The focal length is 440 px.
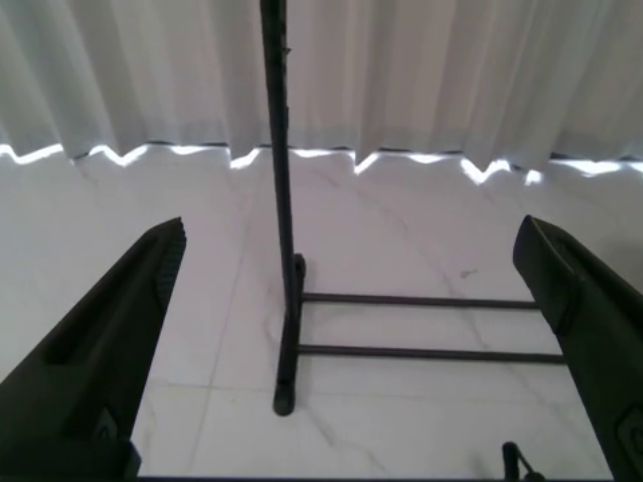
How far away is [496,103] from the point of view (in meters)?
1.289

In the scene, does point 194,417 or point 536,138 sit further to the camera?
point 536,138

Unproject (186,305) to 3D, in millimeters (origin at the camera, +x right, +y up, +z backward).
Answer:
(-314, -152, -1010)

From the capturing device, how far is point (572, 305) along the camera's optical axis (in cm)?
17.6

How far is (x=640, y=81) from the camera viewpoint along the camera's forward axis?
1.250 meters

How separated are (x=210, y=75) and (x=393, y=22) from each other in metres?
0.548

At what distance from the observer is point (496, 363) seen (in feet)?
3.034

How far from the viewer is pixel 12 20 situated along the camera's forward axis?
1142mm

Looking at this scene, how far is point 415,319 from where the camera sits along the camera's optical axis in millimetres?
1005

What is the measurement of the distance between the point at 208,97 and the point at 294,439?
1034 millimetres

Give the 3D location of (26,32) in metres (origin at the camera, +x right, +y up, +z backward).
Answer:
(-0.812, 0.573, -1.175)

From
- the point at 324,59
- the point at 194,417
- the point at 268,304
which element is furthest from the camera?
the point at 324,59

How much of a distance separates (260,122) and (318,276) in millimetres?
585

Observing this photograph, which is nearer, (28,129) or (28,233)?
(28,233)

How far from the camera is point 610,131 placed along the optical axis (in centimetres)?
136.5

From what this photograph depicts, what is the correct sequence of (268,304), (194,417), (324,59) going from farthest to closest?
(324,59) > (268,304) > (194,417)

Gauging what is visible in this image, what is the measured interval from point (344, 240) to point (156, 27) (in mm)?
801

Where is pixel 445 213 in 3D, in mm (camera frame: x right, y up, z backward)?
(362, 80, -1285)

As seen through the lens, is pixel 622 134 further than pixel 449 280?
Yes

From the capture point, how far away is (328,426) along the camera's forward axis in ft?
2.672

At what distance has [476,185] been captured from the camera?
54.82 inches

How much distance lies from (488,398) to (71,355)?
880mm

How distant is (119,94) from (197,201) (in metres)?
0.424
